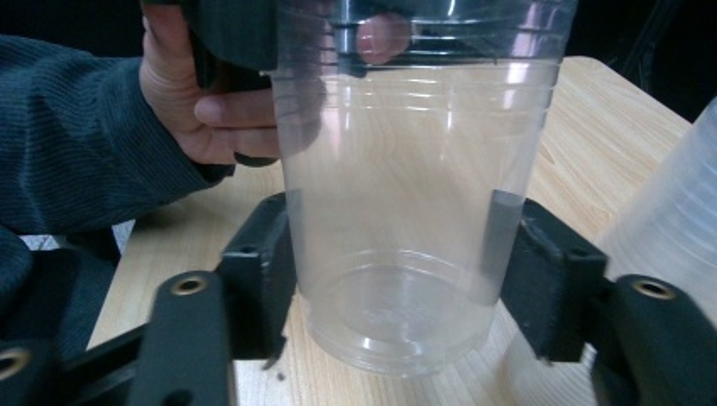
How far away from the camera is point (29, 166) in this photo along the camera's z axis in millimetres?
222

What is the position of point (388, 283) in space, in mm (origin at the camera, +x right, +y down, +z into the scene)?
(6, 17, 78)

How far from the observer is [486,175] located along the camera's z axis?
0.07 meters

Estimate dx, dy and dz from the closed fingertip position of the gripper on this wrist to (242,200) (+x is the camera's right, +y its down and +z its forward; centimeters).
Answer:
(-11.3, -0.8, 22.1)

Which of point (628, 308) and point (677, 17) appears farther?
point (677, 17)

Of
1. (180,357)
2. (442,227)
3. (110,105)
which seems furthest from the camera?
(110,105)

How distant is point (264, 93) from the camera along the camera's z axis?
6.52 inches

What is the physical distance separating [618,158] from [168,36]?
42.0cm

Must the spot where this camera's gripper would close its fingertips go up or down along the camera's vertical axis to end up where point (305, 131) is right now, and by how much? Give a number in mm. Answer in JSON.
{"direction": "up", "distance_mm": 20}

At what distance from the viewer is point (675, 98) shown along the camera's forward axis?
1211 millimetres

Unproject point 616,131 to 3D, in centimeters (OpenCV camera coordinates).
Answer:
(29.4, -8.1, 41.5)

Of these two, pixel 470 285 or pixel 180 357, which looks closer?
pixel 180 357

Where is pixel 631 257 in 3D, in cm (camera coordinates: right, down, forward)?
(9.9, 2.0, 13.3)

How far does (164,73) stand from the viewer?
163 mm

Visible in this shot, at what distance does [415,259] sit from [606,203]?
335 millimetres

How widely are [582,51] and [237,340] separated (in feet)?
4.87

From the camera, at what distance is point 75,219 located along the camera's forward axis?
0.834 feet

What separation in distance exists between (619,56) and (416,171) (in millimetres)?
1534

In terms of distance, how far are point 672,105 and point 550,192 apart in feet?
4.20

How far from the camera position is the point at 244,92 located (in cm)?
16.8

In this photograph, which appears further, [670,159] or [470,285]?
[670,159]

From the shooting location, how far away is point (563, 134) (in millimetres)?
411

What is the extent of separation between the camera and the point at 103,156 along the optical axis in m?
0.22

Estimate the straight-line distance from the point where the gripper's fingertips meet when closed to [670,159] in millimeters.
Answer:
98

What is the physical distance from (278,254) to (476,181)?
0.04 metres

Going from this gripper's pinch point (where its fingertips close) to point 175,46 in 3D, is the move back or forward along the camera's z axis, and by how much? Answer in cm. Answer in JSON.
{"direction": "forward", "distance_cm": 3.2}

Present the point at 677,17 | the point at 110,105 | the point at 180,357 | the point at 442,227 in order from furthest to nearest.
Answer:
the point at 677,17, the point at 110,105, the point at 442,227, the point at 180,357
